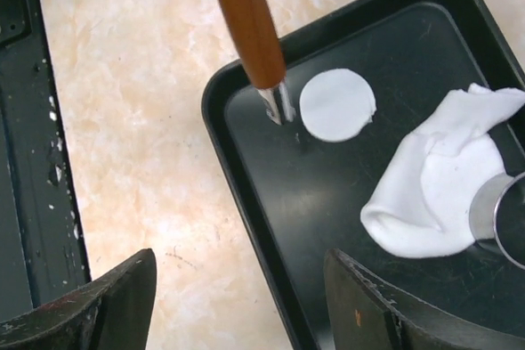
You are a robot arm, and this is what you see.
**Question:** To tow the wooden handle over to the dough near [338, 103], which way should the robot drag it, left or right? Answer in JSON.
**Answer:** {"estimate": "right"}

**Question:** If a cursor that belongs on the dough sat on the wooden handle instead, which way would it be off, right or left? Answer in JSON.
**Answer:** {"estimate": "left"}

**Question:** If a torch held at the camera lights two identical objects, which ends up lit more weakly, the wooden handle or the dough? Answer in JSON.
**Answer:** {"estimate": "the dough"}

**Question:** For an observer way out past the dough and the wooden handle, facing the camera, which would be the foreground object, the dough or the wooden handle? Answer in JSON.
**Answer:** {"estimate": "the dough"}

